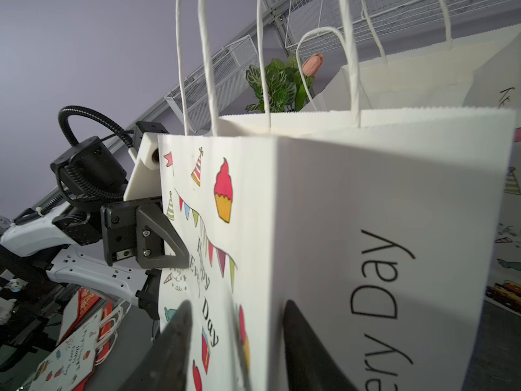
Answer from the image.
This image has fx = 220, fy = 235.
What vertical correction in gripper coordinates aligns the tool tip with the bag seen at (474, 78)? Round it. Up: 8 cm.
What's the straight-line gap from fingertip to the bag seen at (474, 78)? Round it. 28 cm.
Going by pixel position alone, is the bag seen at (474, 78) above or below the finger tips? Above.
